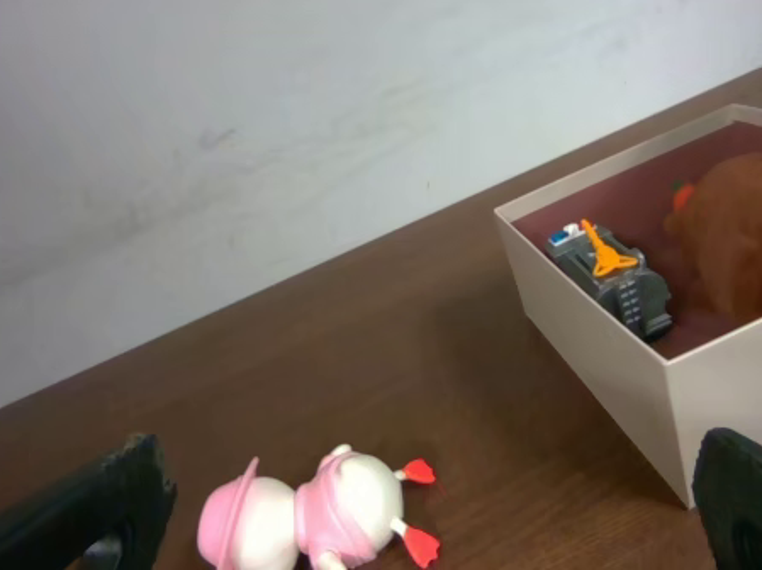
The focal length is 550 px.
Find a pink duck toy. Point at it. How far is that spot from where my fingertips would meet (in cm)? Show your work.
Where the fingertips would meet: at (433, 461), depth ≈ 9.5 cm
Pink duck toy: at (331, 521), depth ≈ 26.9 cm
Ahead = object depth − fingertip depth = 26.9 − 9.5 = 17.4 cm
Right of the fingertips ≈ -5.2 cm
Down from the fingertips ≈ 9.1 cm
Total distance = √(ahead² + right² + down²) = √(17.4² + (-5.2)² + 9.1²) = 20.3 cm
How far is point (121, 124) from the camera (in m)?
0.52
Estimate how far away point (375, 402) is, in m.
0.39
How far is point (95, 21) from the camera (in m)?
0.49
